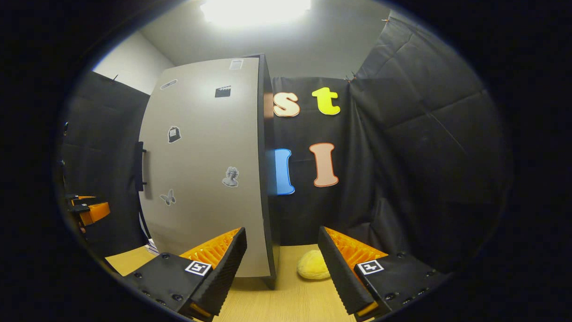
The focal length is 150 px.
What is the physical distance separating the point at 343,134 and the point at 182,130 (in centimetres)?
87.4

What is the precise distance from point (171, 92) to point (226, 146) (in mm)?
316

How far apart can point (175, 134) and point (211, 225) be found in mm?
271

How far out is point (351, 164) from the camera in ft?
2.789

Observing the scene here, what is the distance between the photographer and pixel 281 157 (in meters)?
0.868

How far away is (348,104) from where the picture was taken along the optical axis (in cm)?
92.0

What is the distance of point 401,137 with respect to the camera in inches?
19.83

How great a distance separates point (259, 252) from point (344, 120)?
0.945 metres

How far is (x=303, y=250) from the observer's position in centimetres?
61.5

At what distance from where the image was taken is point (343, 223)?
2.676 ft

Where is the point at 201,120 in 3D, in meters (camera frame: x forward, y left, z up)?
(0.296, 0.195, 0.111)

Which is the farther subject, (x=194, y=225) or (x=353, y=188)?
(x=353, y=188)

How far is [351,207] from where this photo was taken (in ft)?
2.663

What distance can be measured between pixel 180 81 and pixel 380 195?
108.0cm

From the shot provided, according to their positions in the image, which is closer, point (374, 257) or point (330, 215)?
point (374, 257)

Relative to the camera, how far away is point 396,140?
1.777 ft

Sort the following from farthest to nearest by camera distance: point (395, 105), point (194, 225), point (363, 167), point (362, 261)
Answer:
point (363, 167) → point (395, 105) → point (194, 225) → point (362, 261)

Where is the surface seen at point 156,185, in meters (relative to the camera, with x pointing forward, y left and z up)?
(0.287, 0.352, -0.072)

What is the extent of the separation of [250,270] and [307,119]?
92.4 cm

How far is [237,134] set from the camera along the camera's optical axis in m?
0.290

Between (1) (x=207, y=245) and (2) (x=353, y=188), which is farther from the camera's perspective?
(2) (x=353, y=188)

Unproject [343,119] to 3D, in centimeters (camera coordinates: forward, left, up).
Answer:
(90.9, -38.8, 31.6)

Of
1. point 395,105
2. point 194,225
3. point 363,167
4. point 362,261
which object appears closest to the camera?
point 362,261
